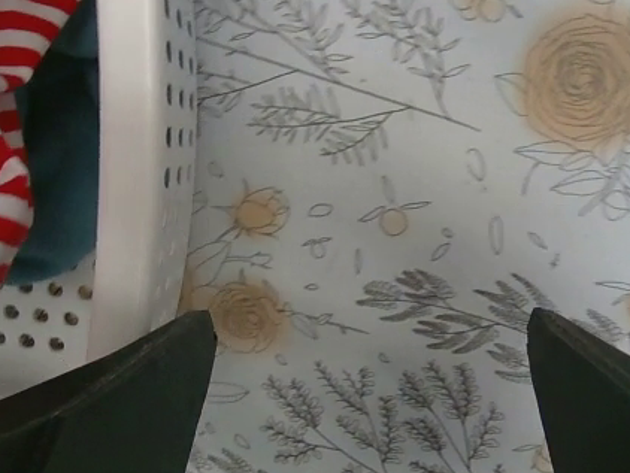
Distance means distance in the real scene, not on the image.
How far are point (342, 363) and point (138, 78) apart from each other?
0.12m

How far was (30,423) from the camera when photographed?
0.260 feet

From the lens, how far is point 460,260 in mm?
196

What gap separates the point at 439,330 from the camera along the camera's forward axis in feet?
0.66

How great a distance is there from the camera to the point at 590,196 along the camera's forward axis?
18.4 cm

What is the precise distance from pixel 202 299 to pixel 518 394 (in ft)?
0.39

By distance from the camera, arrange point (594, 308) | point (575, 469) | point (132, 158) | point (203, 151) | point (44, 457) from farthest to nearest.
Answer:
point (203, 151) > point (594, 308) > point (132, 158) > point (575, 469) > point (44, 457)

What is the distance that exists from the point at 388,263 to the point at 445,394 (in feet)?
0.17

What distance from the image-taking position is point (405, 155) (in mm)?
196

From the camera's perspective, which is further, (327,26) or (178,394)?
(327,26)

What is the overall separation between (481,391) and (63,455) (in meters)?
0.15

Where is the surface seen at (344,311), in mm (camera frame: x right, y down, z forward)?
(11, 26, 208)

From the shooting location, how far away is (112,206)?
6.19 inches

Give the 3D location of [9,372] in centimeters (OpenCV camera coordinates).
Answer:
(-11.9, 5.3, 24.0)

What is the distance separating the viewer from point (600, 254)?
0.610ft

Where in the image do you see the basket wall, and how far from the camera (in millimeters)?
(129,108), 151 millimeters

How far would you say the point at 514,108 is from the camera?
7.33 inches

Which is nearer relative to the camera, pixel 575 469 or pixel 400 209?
pixel 575 469
